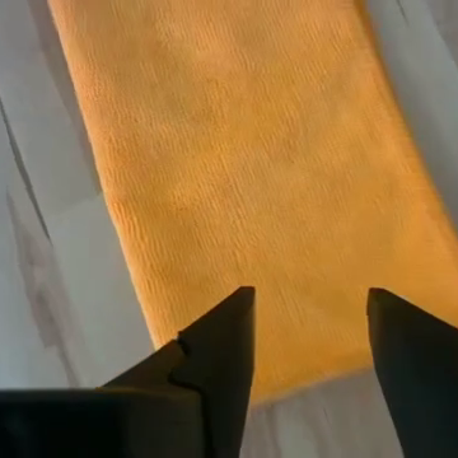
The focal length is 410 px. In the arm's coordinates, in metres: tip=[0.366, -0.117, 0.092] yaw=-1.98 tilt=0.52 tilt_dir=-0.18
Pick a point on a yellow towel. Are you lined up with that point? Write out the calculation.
Yellow towel: at (272, 196)
Where the gripper would land: (320, 302)
Error right in the picture ≈ -0.021 m
Error up in the picture ≈ 0.050 m
Picture right, in the arm's axes = (cos(yaw), sin(yaw)) = (cos(-1.98), sin(-1.98)) = (-0.398, -0.917)
Picture up, in the arm's axes = (-sin(yaw), cos(yaw)) = (0.917, -0.398)
Move = error right × picture right + error up × picture up = -0.021 × (-0.398, -0.917) + 0.050 × (0.917, -0.398) = (0.054, -0.001) m
Target = tip + move = (0.366, -0.117) + (0.054, -0.001) = (0.420, -0.118) m
Length of the move = √(0.054² + (-0.001)²) = 0.054 m
Lined up (within 0.02 m)? 0.054 ≥ 0.02, so no
